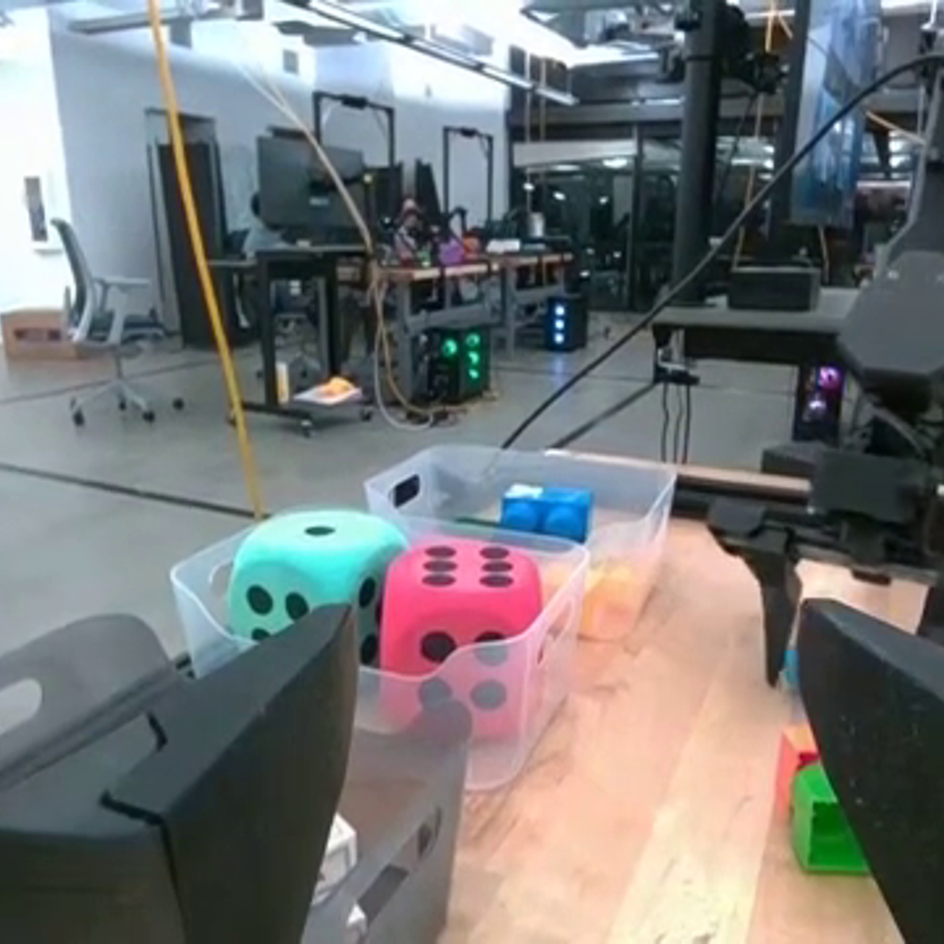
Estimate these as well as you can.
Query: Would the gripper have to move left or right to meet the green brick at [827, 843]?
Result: right
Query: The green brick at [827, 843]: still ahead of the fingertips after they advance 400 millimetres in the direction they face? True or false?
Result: false
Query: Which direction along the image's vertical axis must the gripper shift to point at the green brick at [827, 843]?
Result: down
